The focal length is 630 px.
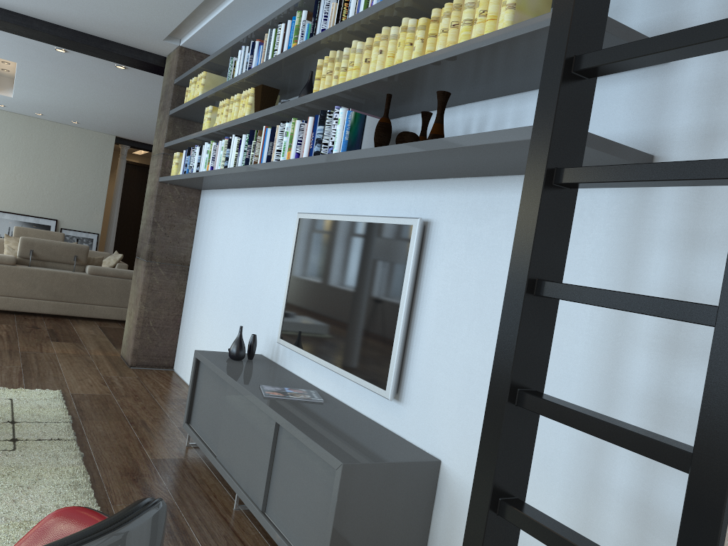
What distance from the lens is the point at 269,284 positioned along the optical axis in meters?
4.26

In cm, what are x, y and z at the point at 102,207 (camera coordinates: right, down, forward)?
(-529, -131, 1274)

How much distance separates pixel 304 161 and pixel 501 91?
3.40ft

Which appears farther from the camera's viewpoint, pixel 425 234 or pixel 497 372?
pixel 425 234

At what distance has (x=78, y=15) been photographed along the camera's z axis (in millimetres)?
5374

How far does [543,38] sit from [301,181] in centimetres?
216

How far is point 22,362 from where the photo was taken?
5402 mm

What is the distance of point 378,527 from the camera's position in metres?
2.38

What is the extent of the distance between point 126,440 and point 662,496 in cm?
319

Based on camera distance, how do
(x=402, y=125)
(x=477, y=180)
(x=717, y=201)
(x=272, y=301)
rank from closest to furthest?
1. (x=717, y=201)
2. (x=477, y=180)
3. (x=402, y=125)
4. (x=272, y=301)

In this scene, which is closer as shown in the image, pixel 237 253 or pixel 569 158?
pixel 569 158

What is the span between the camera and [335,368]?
10.5 feet

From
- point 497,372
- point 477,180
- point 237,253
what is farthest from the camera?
point 237,253

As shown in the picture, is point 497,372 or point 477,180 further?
point 477,180

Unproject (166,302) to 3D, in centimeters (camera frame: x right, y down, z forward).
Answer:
(-186, 28, 593)

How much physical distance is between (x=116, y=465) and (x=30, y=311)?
5.01m

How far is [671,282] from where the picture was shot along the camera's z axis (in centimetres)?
176

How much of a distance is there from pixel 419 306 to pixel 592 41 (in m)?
1.45

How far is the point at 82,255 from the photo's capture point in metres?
8.06

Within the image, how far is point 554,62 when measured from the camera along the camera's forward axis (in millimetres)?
1513

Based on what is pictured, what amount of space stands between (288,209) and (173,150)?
2.23 meters

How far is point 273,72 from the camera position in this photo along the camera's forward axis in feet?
12.4

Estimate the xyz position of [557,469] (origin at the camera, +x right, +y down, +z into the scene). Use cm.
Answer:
(62, 63, 201)
